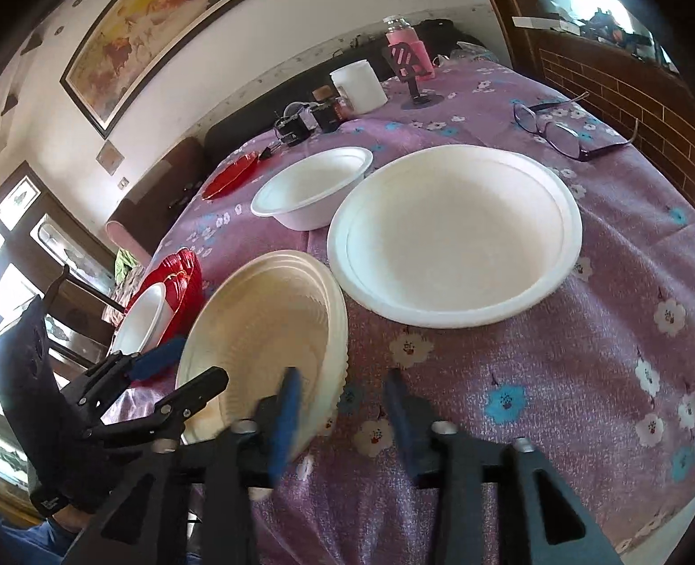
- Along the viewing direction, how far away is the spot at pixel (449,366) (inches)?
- 5.5 in
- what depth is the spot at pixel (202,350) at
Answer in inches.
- 7.0 in
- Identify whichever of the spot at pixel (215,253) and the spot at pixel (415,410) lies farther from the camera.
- the spot at pixel (215,253)
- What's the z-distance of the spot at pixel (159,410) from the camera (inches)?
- 4.5 in
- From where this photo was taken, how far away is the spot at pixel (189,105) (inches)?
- 58.1 in
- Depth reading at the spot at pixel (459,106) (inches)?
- 13.5 in
